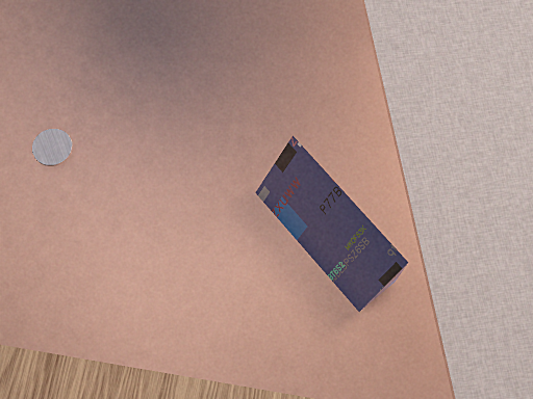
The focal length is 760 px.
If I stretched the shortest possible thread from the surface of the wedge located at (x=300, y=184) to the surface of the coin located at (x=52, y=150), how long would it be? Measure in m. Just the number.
0.120
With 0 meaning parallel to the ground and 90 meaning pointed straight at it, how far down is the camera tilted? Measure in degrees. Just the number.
71
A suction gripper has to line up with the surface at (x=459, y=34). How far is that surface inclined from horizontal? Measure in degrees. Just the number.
0
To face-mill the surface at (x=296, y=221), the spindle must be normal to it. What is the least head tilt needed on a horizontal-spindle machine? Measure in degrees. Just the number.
31
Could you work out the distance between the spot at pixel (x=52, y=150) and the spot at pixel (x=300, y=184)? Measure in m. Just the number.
0.162
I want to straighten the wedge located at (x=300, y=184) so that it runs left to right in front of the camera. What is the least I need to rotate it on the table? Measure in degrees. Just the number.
51
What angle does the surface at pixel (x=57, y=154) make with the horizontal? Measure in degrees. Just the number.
0
